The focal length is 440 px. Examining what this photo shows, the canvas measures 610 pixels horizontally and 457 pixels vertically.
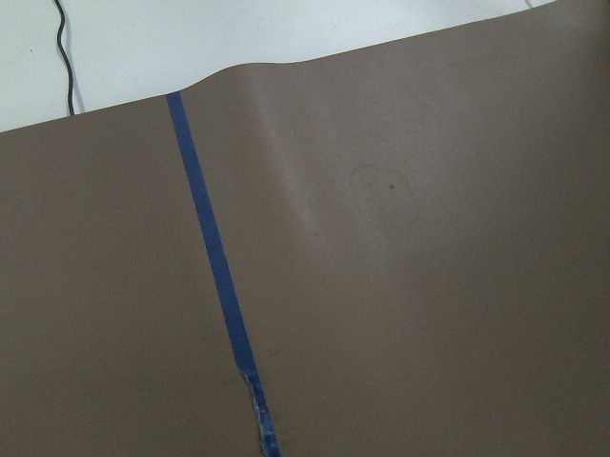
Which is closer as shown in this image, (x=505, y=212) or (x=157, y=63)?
(x=505, y=212)

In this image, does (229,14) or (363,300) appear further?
(229,14)

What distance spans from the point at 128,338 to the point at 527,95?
319 mm

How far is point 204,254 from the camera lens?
0.893 feet

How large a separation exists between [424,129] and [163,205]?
185 mm

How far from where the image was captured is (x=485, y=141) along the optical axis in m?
0.31

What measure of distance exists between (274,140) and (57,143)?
146 mm

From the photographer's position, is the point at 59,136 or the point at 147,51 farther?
the point at 147,51

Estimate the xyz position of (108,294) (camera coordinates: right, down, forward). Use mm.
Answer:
(-116, 37, 261)

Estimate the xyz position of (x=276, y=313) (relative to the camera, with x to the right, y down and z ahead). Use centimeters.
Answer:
(-1.7, 4.8, 26.0)

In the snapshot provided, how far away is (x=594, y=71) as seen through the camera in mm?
337

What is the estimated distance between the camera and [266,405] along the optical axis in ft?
0.79

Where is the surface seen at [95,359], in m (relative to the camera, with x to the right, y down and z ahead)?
(-0.117, 0.072, 0.247)

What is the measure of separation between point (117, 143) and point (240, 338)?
15.8 cm

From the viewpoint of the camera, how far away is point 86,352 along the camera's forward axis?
248mm

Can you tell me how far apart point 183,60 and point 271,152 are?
224 mm

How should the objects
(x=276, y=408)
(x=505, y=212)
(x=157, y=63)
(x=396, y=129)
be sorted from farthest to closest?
(x=157, y=63)
(x=396, y=129)
(x=505, y=212)
(x=276, y=408)

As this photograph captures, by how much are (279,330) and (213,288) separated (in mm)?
47

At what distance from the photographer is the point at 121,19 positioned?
0.47 m

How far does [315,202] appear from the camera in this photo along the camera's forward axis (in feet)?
0.94

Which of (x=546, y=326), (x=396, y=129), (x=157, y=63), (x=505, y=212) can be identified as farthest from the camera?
(x=157, y=63)

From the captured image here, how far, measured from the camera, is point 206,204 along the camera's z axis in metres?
0.28

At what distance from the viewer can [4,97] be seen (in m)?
0.43
